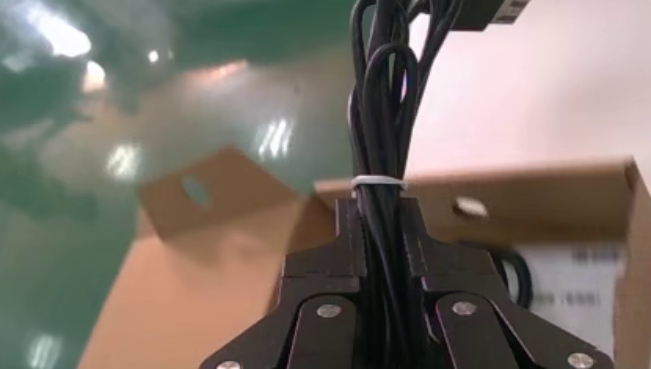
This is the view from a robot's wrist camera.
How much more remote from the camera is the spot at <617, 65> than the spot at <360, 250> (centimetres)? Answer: 23.9
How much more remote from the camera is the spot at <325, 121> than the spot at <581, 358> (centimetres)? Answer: 174.0
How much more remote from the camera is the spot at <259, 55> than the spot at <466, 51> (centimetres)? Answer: 176.6
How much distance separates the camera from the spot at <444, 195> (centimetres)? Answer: 35.9
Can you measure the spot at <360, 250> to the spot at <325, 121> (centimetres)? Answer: 171.3
